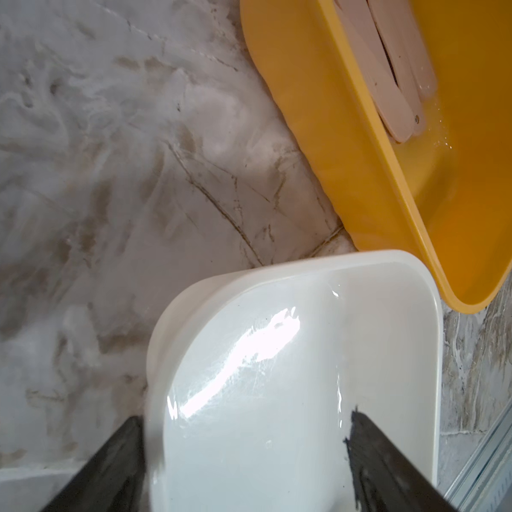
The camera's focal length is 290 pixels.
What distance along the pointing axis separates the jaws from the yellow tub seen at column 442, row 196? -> roughly 0.191 metres
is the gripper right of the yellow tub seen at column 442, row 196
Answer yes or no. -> no
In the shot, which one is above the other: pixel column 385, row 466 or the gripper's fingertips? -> the gripper's fingertips
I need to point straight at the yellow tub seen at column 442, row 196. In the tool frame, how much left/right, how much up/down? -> 0.172 metres to the right; 0.025 metres up
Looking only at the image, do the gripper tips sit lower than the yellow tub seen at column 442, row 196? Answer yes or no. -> yes
